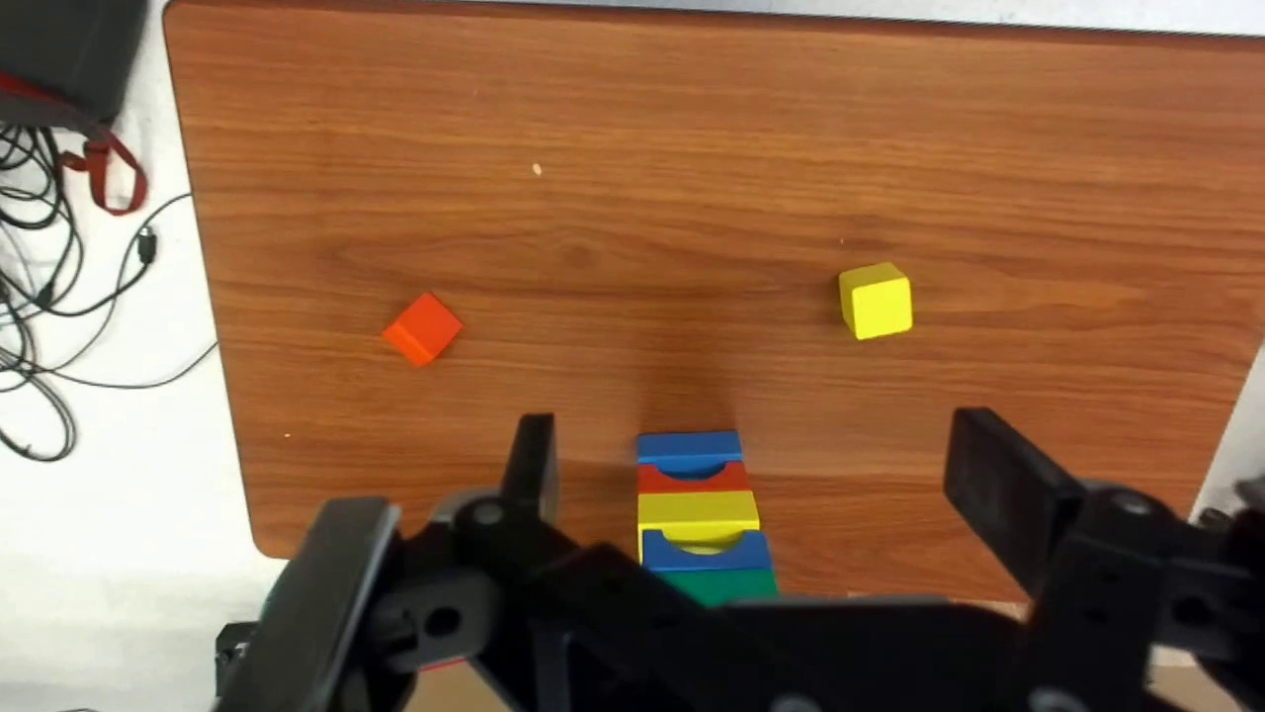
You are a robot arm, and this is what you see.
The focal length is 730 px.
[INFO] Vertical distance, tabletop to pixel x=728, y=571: 0.121 m
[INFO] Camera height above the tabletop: 0.390 m
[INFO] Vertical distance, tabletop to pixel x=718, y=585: 0.131 m
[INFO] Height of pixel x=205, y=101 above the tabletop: 0.000 m
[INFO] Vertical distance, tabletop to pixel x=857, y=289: 0.028 m
